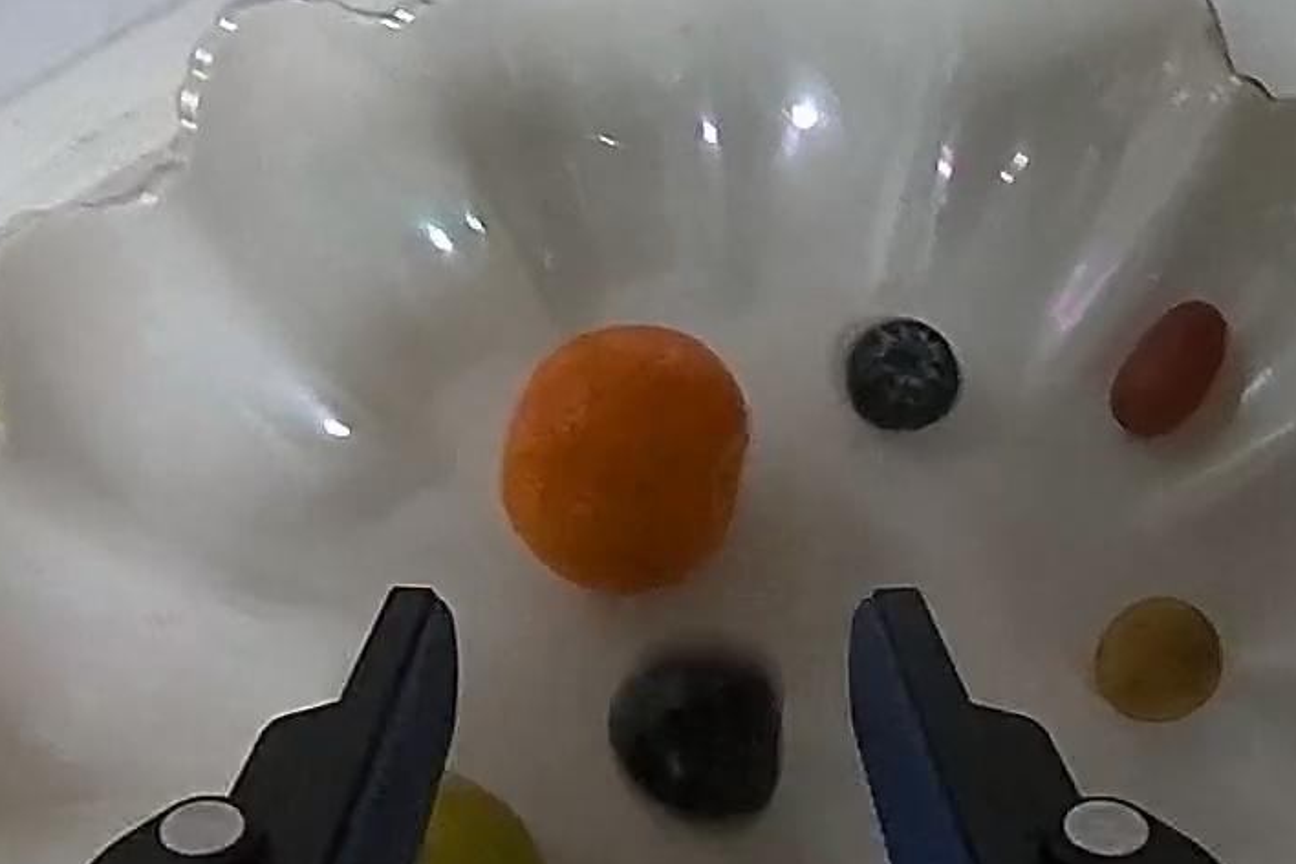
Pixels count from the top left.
Which side of the blueberry, left or right from the camera's view, is nearer to the small yellow fruit at (1159, 656) for a hand to reach in?
Answer: right
To make the blurred dark fruit at (694, 729)'s bounding box enclose the blueberry as well, do you extend it on the right or left side?
Answer: right
Measuring horizontal pixel position from the image's left edge, is the small yellow fruit at (1159, 656) farther from that edge than the blurred dark fruit at (694, 729)?
Answer: yes
